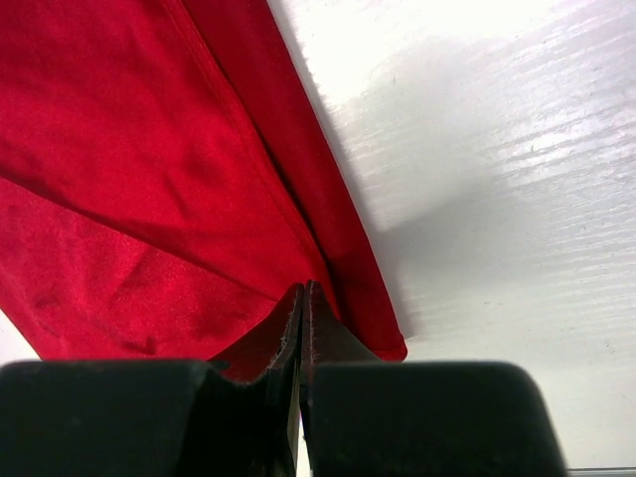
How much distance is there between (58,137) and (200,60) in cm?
8.5

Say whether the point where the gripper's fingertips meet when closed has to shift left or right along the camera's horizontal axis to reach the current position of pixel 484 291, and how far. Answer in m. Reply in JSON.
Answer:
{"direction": "right", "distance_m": 0.070}

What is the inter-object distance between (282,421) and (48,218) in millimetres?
200

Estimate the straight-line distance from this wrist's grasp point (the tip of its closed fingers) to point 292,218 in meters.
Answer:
0.030

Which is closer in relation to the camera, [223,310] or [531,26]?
[531,26]

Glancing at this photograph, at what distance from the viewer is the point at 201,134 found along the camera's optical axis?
0.157 meters

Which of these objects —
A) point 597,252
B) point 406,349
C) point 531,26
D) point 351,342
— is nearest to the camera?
point 351,342

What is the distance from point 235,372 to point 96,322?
194 millimetres

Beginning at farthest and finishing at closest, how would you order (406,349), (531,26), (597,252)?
(406,349) → (597,252) → (531,26)

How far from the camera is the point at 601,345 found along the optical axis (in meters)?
0.149

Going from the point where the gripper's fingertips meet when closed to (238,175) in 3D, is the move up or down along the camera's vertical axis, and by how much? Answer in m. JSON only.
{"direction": "up", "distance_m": 0.046}

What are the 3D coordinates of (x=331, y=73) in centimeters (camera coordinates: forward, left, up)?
(13.6, -0.4, 5.9)

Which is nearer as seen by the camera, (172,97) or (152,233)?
(172,97)

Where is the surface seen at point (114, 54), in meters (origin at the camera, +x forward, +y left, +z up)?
(0.152, 0.080, 0.073)

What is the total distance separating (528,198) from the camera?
13.5 centimetres

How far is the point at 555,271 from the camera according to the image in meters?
0.143

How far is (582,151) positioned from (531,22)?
0.043 meters

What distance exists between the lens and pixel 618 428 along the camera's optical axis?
6.38 inches

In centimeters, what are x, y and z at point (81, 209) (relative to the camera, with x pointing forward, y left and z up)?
(19.2, 11.7, 1.6)

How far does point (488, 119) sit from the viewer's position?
0.421 ft

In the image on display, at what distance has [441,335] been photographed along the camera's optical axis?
168mm

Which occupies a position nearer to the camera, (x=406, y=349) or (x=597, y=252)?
(x=597, y=252)

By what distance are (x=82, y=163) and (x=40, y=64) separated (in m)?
0.043

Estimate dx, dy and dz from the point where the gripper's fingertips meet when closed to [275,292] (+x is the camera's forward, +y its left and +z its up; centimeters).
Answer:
(2.5, 1.4, -0.3)

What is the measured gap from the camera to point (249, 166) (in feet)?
0.514

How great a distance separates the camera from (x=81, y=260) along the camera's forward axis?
0.684ft

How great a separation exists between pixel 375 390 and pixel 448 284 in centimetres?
13.3
